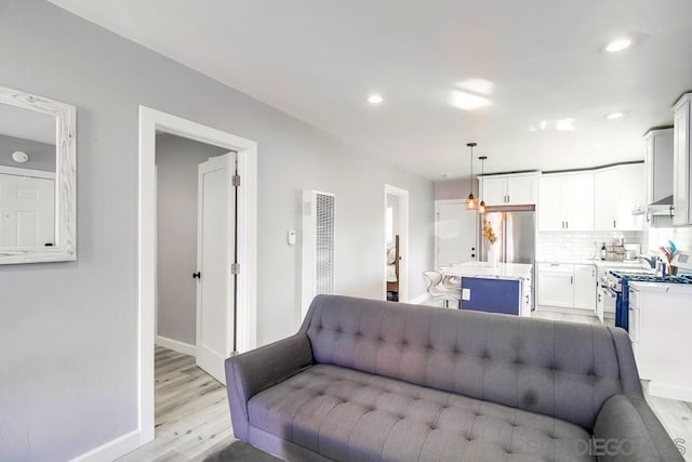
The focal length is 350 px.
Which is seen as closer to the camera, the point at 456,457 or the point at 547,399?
the point at 456,457

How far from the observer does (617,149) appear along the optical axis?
4719 mm

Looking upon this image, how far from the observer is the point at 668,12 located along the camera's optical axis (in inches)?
71.9

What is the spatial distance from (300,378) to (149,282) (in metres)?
1.15

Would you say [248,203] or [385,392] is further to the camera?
[248,203]

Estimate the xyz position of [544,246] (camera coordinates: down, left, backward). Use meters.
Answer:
(0.29, -3.75, -6.52)

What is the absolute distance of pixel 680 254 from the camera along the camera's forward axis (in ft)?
12.6

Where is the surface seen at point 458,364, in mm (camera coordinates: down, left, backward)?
(716, -608, -1858)

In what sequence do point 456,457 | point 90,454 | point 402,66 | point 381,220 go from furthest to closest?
point 381,220 → point 402,66 → point 90,454 → point 456,457

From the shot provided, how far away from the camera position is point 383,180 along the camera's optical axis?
5.41 metres

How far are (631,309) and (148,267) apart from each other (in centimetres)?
405

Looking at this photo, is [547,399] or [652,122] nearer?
[547,399]

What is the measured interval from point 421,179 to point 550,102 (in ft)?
12.5

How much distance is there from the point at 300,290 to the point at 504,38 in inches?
107

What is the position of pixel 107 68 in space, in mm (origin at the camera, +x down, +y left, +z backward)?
(-956, 1405, -2035)

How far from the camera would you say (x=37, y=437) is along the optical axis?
1737mm

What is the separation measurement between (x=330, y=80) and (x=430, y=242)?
17.5 feet

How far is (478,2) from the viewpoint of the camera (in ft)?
5.80

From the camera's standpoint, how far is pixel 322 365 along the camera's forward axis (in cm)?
225

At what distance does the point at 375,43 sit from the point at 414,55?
31 centimetres

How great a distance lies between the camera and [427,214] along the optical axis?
23.8ft

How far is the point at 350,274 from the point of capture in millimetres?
4555

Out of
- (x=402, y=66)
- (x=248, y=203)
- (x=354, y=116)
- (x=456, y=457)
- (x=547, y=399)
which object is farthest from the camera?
(x=354, y=116)
